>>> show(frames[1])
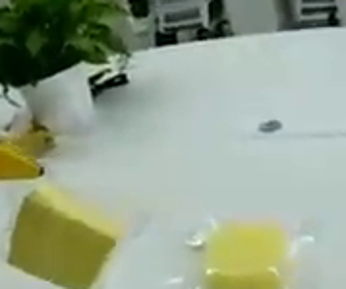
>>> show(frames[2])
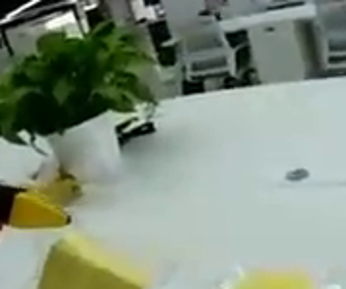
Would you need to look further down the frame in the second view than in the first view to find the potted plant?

Yes.

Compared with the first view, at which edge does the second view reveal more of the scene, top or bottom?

Top.

